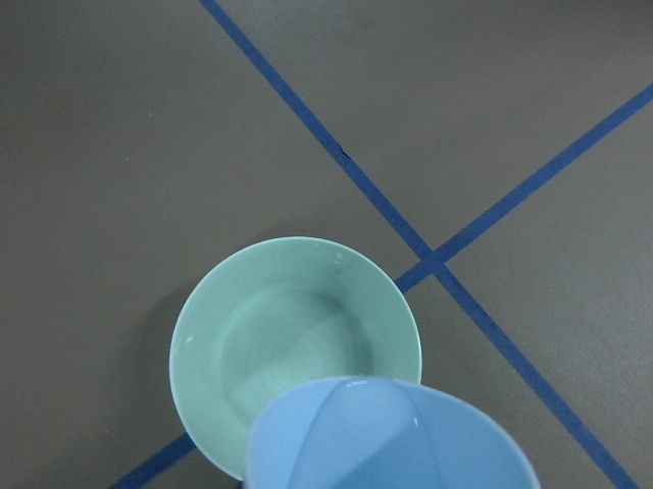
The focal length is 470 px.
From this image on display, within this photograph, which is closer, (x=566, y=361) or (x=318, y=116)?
(x=566, y=361)

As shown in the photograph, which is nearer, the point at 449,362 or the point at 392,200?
the point at 449,362

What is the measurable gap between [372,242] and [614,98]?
0.222 m

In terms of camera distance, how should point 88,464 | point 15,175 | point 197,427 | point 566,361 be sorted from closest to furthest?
point 197,427, point 88,464, point 566,361, point 15,175

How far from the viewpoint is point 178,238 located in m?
0.293

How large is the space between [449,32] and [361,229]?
0.607 feet

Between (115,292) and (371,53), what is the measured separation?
0.812 feet

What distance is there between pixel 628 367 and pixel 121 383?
0.292 meters

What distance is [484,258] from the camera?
299mm

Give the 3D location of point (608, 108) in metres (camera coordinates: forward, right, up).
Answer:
(0.347, 0.208, 0.100)

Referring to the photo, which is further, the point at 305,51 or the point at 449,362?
the point at 305,51

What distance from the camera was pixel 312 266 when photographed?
26.2 centimetres

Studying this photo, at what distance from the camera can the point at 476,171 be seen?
321mm

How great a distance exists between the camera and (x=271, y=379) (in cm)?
26.2

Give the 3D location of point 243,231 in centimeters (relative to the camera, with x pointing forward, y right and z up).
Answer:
(29.7, -5.3, 0.7)

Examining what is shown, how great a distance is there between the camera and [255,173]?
12.32 inches

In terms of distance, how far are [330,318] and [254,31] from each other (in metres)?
0.230

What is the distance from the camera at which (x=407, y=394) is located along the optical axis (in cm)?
18.8

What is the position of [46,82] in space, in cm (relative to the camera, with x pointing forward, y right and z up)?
(33.2, -19.9, 11.4)

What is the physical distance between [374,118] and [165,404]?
22.8 centimetres

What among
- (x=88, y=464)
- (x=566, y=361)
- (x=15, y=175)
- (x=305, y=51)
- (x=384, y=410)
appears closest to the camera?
(x=384, y=410)

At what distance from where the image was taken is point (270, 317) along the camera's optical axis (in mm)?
273

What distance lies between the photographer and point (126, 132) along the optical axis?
12.58 inches
